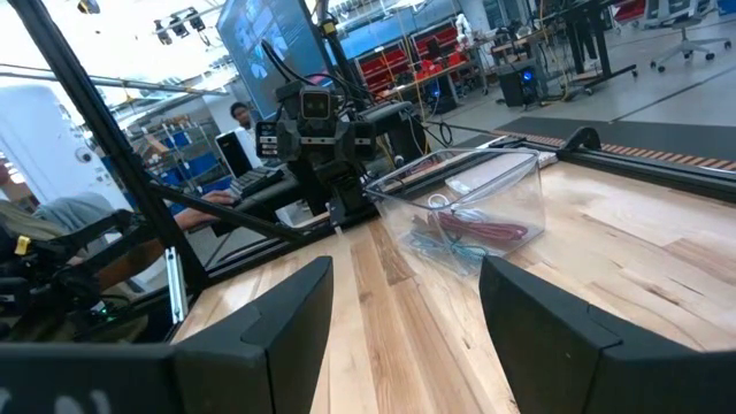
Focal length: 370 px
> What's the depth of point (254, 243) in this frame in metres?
0.91
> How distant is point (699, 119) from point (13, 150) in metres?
5.87
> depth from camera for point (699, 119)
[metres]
2.53
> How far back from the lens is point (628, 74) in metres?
4.09
